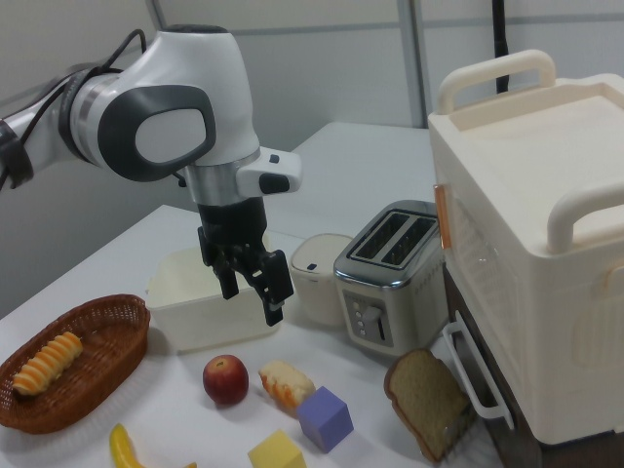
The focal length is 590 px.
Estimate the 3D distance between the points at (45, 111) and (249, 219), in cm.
23.4
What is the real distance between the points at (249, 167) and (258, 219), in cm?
7.4
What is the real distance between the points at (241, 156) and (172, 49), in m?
0.128
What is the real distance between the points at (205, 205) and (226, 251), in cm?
6.9
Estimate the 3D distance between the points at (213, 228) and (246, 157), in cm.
9.4
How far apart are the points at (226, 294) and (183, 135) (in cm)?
28.3
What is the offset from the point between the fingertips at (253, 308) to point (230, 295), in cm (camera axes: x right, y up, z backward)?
-3.2, 1.3, -2.7
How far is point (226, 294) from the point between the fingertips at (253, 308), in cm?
4.5
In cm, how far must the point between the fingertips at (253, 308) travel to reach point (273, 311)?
6.1
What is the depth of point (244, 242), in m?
0.669
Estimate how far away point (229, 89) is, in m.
0.586
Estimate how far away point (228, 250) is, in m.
0.712
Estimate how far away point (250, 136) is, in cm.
62.9
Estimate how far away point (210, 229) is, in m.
0.668
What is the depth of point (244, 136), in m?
0.620
